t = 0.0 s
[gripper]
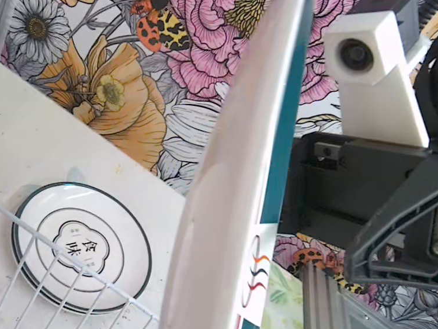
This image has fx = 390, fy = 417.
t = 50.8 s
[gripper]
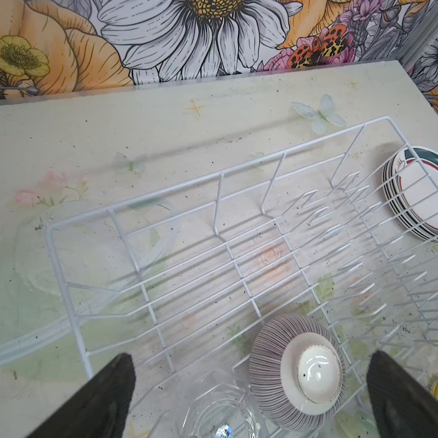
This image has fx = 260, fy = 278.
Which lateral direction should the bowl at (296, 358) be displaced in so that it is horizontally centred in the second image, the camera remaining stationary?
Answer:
left
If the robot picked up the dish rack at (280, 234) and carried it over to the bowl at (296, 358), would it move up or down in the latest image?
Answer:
down
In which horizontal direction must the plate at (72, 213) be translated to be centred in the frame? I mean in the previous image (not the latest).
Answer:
right
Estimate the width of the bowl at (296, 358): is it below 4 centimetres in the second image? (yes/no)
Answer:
No
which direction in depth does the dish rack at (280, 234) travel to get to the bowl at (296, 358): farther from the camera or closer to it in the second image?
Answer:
closer
